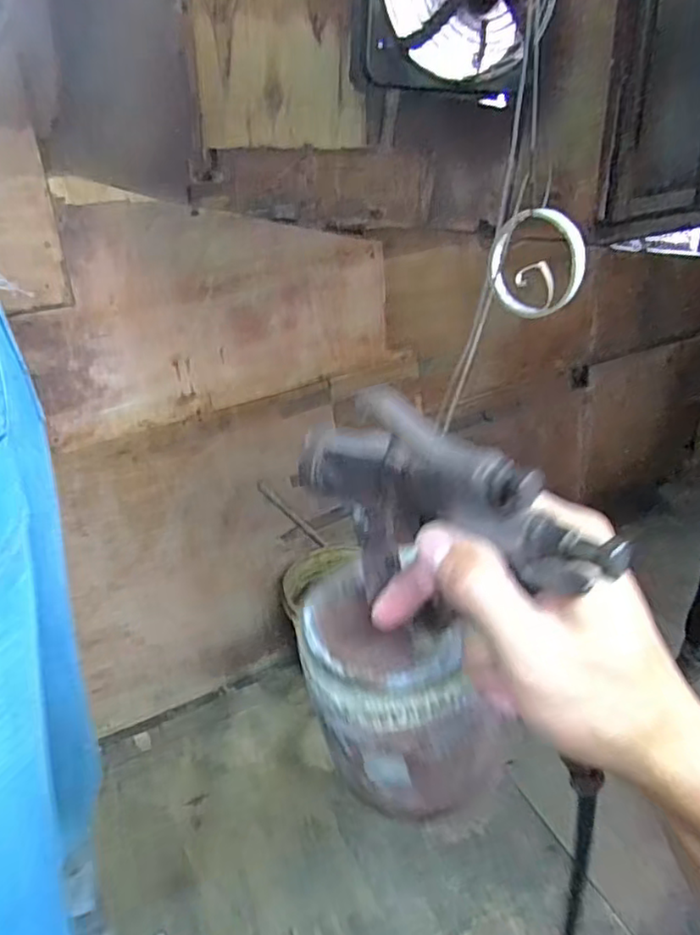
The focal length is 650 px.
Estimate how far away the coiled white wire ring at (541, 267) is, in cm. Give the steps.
Opposite edges: (536, 207), (536, 319)
Actual size ≈ 9.2 cm
Size in pixels = 319 - 207 = 112 px
Depth = focal length * actual size / size in pixels = 650 * 9.2 / 112 = 53.4 cm
